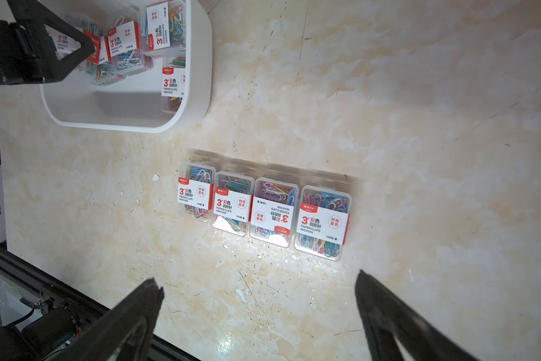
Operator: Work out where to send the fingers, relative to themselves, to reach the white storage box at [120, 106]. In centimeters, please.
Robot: 21.9 cm left, 3.2 cm up and 26.5 cm forward, relative to the hand.
